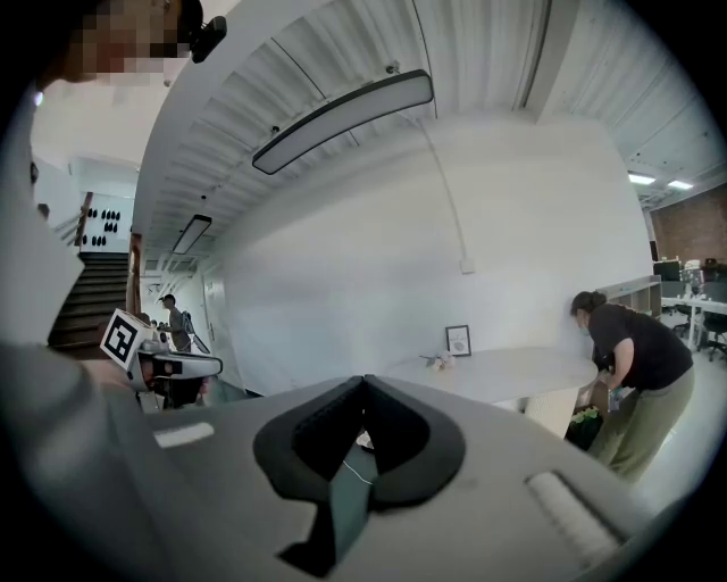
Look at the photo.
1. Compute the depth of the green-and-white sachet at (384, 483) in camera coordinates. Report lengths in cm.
Not found.
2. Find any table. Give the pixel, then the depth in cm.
(500, 366), 76.0 cm
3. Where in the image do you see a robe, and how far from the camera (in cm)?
Not in the image.
